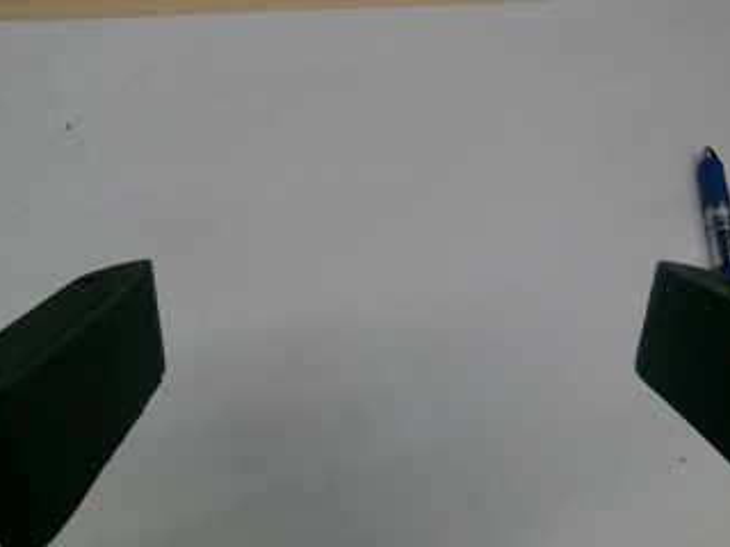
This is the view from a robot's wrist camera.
range to pixel (258, 92) ... 10.9 inches
pixel (607, 386) or pixel (687, 224) nearer camera ... pixel (607, 386)
lens-to-pixel (354, 279) distance ... 8.3 inches
camera range to pixel (331, 126) ... 10.5 inches
pixel (240, 272) range from camera ... 8.1 inches
distance camera to pixel (286, 215) ... 8.9 inches
range pixel (286, 215) to pixel (687, 224) ... 8.1 inches
